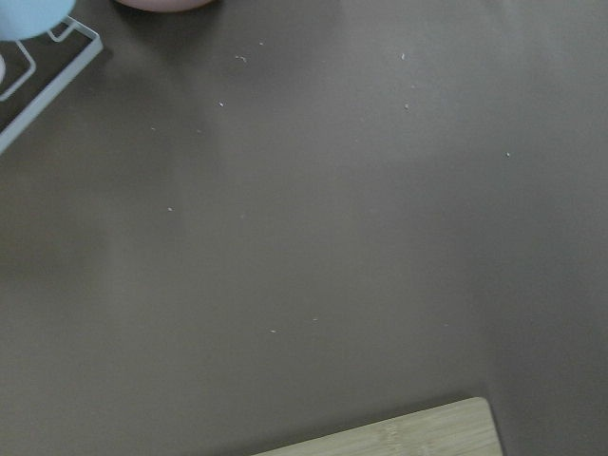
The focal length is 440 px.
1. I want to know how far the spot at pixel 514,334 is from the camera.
39.5cm
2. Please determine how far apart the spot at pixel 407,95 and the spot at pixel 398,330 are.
23.8cm
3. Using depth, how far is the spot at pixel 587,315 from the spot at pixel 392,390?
20.7cm
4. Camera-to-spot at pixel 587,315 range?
41.4cm
